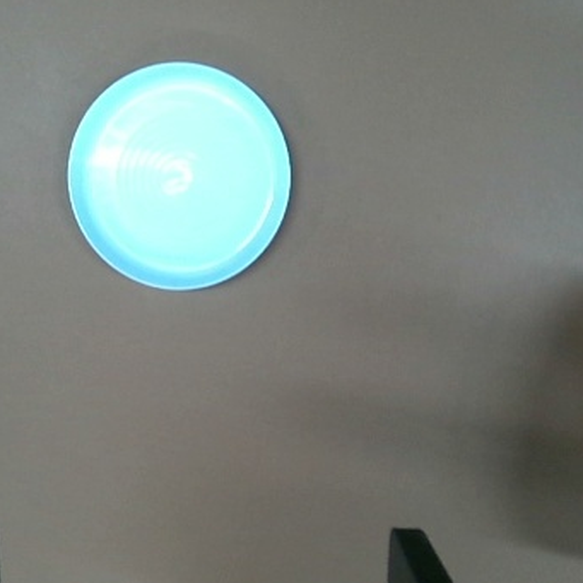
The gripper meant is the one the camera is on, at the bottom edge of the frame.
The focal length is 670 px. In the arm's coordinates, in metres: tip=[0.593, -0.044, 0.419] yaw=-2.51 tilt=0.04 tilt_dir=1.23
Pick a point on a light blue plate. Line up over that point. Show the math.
Light blue plate: pixel (178, 154)
Spot straight below the gripper: (238, 334)
Offset right in the picture ≈ -0.047 m
Offset up in the picture ≈ 0.153 m
Picture right, in the arm's axes = (cos(yaw), sin(yaw)) = (cos(-2.51), sin(-2.51)) = (-0.807, -0.590)
Picture up, in the arm's axes = (-sin(yaw), cos(yaw)) = (0.590, -0.807)
Move = offset right × picture right + offset up × picture up = -0.047 × (-0.807, -0.590) + 0.153 × (0.590, -0.807) = (0.128, -0.096) m
Goal = tip + move = (0.593, -0.044) + (0.128, -0.096) = (0.721, -0.140) m
Length of the move = √(0.128² + (-0.096)²) = 0.160 m
Lined up before the move (within 0.02 m)? 0.160 ≥ 0.02, so no
